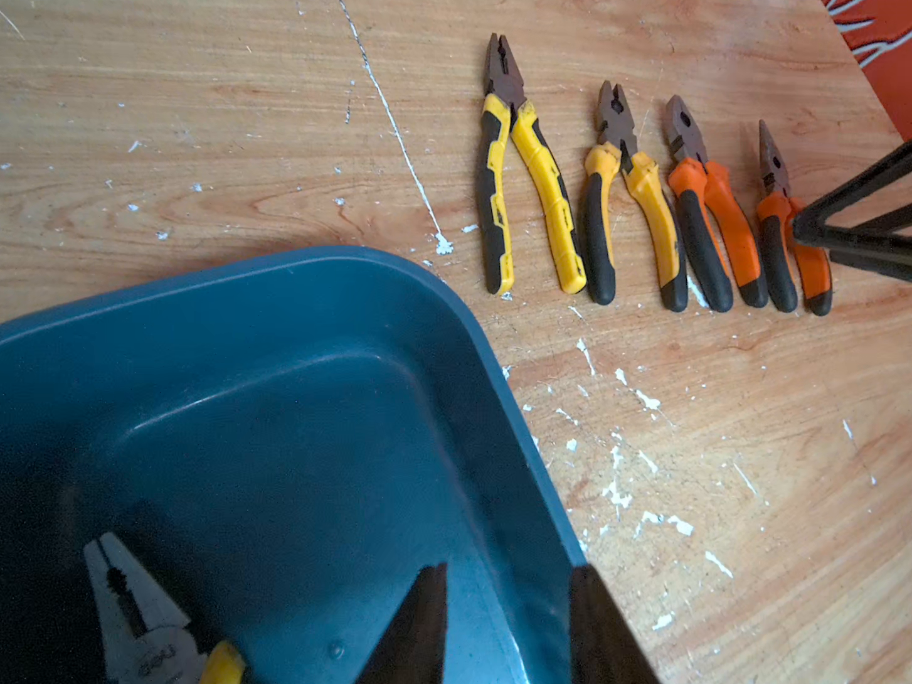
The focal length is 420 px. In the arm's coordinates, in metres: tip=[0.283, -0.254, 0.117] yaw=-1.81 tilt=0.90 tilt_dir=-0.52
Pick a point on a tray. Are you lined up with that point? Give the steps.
Tray: pixel (283, 406)
Going straight down, the gripper lands at: (427, 559)
Gap right in the image ~ -0.065 m
Gap up in the image ~ 0.057 m
Image right, in the arm's axes = (cos(yaw), sin(yaw)) = (cos(-1.81), sin(-1.81)) = (-0.237, -0.972)
Image up, in the arm's axes = (-sin(yaw), cos(yaw)) = (0.972, -0.237)
Move = gap right * image right + gap up * image up = -0.065 * (-0.237, -0.972) + 0.057 * (0.972, -0.237) = (0.071, 0.050) m
Target = tip + move = (0.283, -0.254) + (0.071, 0.050) = (0.354, -0.204) m
Distance to move = sqrt(0.071**2 + 0.050**2) = 0.087 m
Lined up (within 0.02 m)? 0.087 >= 0.02, so no
